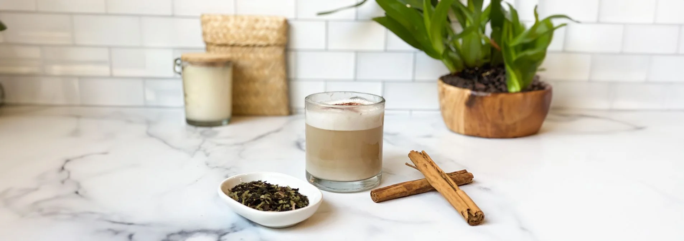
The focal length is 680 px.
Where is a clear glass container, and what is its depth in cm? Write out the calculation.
Position in the image: (344, 140)
Opposite edges: (344, 92), (345, 191)
Size in pixels = sqrt((345 - 344)**2 + (191 - 92)**2) = 99 px
True size ~ 10.6 cm
Depth = focal length * true size / size in pixels = 680 * 10.6 / 99 = 72.8 cm
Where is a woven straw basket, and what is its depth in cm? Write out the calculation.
Position in the image: (252, 60)
Opposite edges: (232, 15), (276, 115)
Size in pixels = sqrt((276 - 232)**2 + (115 - 15)**2) = 109 px
True size ~ 16.6 cm
Depth = focal length * true size / size in pixels = 680 * 16.6 / 109 = 103.6 cm
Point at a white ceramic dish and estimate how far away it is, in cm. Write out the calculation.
Position in the image: (273, 215)
Opposite edges: (218, 192), (319, 204)
Size in pixels = sqrt((319 - 218)**2 + (204 - 192)**2) = 102 px
True size ~ 9.8 cm
Depth = focal length * true size / size in pixels = 680 * 9.8 / 102 = 65.3 cm
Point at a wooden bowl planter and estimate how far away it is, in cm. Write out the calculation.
Position in the image: (493, 110)
Opposite edges: (440, 108), (546, 113)
Size in pixels = sqrt((546 - 440)**2 + (113 - 108)**2) = 106 px
True size ~ 14.7 cm
Depth = focal length * true size / size in pixels = 680 * 14.7 / 106 = 94.3 cm
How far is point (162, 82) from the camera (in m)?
1.079
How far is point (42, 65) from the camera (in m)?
1.059
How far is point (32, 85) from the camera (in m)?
1.068
